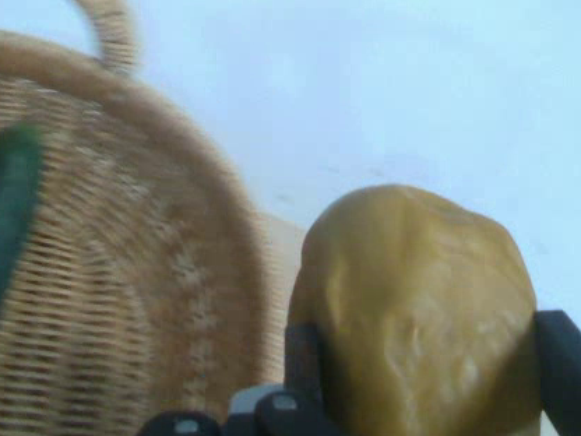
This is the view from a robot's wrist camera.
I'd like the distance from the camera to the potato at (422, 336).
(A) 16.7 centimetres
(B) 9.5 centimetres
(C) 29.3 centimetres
A
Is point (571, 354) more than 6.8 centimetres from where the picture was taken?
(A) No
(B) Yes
B
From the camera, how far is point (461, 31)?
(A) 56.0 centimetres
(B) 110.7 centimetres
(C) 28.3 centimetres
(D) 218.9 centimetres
A
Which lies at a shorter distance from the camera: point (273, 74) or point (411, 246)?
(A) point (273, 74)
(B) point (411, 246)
B
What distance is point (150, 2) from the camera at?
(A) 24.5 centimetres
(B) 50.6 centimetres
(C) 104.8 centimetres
B
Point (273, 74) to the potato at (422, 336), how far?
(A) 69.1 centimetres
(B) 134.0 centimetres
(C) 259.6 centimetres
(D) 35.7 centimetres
D
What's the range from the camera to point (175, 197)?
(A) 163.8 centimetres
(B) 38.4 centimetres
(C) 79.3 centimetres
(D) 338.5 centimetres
B
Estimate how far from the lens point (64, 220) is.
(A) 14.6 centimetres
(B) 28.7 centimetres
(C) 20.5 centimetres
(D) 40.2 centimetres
D
